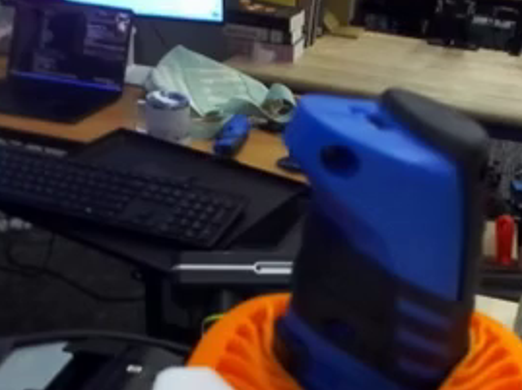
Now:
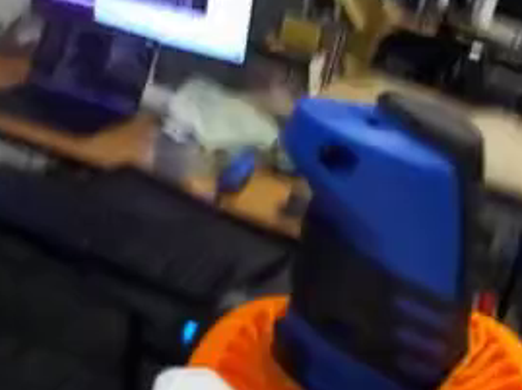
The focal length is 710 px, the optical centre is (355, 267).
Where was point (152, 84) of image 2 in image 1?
[133, 60]
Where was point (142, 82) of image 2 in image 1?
[123, 58]
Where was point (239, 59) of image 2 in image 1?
[217, 17]
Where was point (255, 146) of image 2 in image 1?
[247, 103]
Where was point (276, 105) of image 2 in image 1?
[262, 67]
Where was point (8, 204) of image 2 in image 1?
[3, 182]
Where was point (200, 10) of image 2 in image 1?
out of view
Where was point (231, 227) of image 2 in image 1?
[234, 177]
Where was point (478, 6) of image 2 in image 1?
out of view
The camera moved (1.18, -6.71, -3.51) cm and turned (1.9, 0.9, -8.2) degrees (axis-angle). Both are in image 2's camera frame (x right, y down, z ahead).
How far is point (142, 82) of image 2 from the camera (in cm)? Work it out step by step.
Same point in image 1: (123, 58)
Lens distortion: small
With the camera's turn undone = (123, 58) rotated by (-1.9, -0.9, 8.2) degrees = (143, 51)
Shift in y = 51 − 82 = -31 px
Pixels from centre = 51 − 267 = -216 px
Depth = (focal length × move down − pixels from centre × move ahead) / shift = (710 × (-6.71) − (-216) × (-3.51)) / (-31) = (-4764.1 − 758.16) / (-31) = -5522.26 / (-31) = 178.1 cm
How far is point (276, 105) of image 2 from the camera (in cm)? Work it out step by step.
Same point in image 1: (262, 67)
Lens distortion: small
With the camera's turn undone = (262, 67) rotated by (-1.9, -0.9, 8.2) degrees = (279, 80)
Shift in y = 80 − 105 = -25 px
Pixels from centre = 80 − 267 = -187 px
Depth = (focal length × move down − pixels from centre × move ahead) / shift = (710 × (-6.71) − (-187) × (-3.51)) / (-25) = (-4764.1 − 656.37) / (-25) = -5420.47 / (-25) = 216.8 cm
